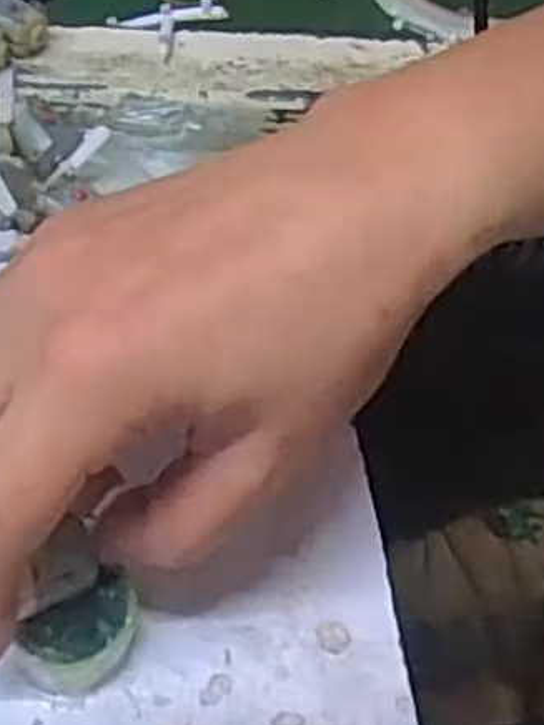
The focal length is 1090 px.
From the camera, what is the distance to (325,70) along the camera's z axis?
418mm

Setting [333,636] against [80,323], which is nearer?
[80,323]

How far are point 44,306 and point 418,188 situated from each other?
0.276 feet

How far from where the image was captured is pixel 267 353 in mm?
223

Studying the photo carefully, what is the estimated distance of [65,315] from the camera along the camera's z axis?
21.7 cm

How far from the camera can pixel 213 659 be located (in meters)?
0.29

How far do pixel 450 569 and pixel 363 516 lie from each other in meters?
0.66

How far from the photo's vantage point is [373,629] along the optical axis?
0.30 meters

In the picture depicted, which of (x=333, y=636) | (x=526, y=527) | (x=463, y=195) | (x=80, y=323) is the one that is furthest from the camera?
(x=526, y=527)

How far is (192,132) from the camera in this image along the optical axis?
1.281 ft

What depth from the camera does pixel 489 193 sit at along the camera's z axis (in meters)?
0.24

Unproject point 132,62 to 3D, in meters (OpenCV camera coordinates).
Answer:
(-0.052, -0.114, 0.400)

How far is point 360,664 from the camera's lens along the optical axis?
0.963ft

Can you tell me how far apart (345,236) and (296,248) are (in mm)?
11

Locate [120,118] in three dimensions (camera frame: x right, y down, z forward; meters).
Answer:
(-0.055, -0.089, 0.389)

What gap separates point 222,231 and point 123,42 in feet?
0.68

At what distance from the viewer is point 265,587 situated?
0.990 ft

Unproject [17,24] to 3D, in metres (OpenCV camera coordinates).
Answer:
(-0.093, -0.124, 0.382)

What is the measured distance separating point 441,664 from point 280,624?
0.67 meters

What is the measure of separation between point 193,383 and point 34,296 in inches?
1.60

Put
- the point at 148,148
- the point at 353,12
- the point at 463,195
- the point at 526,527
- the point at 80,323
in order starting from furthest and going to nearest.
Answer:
the point at 526,527 > the point at 353,12 > the point at 148,148 > the point at 463,195 > the point at 80,323

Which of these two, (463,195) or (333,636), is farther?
(333,636)
